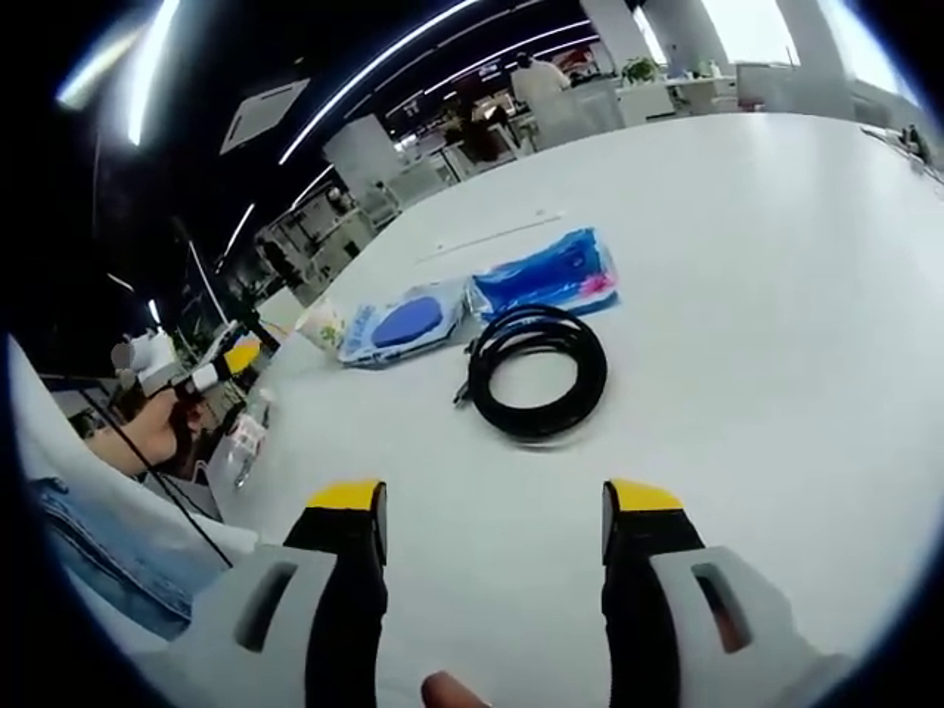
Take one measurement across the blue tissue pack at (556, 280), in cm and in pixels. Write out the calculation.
True span ≈ 14.0 cm
Opposite edges: (471, 308), (611, 262)
Apparent span = sqrt((611 - 471)^2 + (308 - 262)^2) = 147 px
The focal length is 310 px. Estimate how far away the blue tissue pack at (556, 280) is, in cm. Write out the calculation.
Depth = focal length * true span / apparent span = 310 * 14.0 / 147 = 29.5 cm
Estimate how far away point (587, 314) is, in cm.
24.8
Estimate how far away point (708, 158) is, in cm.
34.5
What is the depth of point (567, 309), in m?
0.260
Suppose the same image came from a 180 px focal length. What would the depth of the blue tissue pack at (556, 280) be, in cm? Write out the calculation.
Depth = focal length * true span / apparent span = 180 * 14.0 / 147 = 17.1 cm
